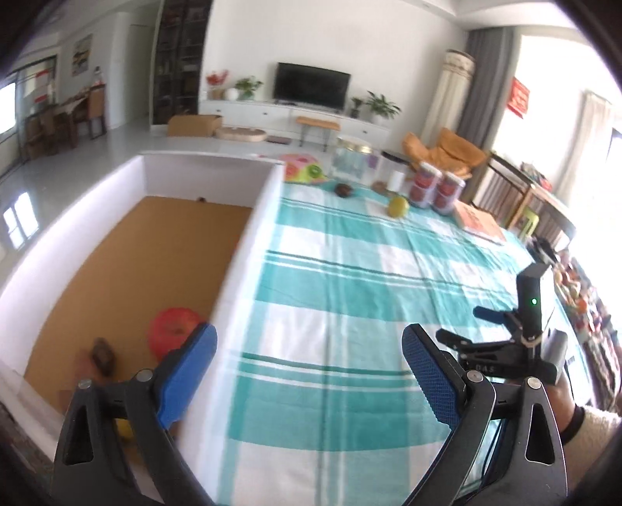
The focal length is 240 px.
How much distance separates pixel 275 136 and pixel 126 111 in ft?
9.425

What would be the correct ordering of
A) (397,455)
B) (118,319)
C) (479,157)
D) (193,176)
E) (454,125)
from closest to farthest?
(397,455) → (118,319) → (193,176) → (479,157) → (454,125)

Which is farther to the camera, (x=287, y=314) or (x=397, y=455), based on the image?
(x=287, y=314)

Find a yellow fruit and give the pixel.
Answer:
(125, 428)

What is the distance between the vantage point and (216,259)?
12.51 inches

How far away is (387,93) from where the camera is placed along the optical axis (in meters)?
2.267

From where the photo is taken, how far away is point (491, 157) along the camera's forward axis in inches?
69.87

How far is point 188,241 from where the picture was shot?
0.332 metres

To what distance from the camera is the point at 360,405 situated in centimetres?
21.5

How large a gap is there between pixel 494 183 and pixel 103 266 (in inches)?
108.70

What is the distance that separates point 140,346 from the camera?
0.200 meters

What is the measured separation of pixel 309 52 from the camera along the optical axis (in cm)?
200.8

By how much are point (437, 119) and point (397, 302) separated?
111.89 inches

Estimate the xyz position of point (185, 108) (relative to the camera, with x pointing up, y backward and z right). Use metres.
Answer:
(1.917, -2.347, -1.571)

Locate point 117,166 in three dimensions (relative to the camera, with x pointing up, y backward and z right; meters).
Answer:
(0.889, -1.653, -1.852)

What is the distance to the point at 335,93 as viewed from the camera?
233.0cm

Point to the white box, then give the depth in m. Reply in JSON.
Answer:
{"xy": [249, 233], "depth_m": 0.230}

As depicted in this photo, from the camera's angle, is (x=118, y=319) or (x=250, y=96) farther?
(x=250, y=96)

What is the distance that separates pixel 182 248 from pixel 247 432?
26.2 centimetres
